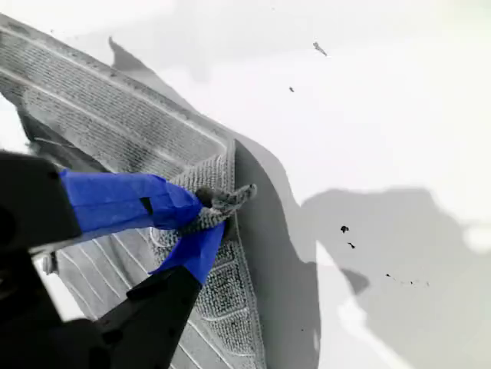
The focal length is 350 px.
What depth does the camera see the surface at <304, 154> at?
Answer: 15.4cm
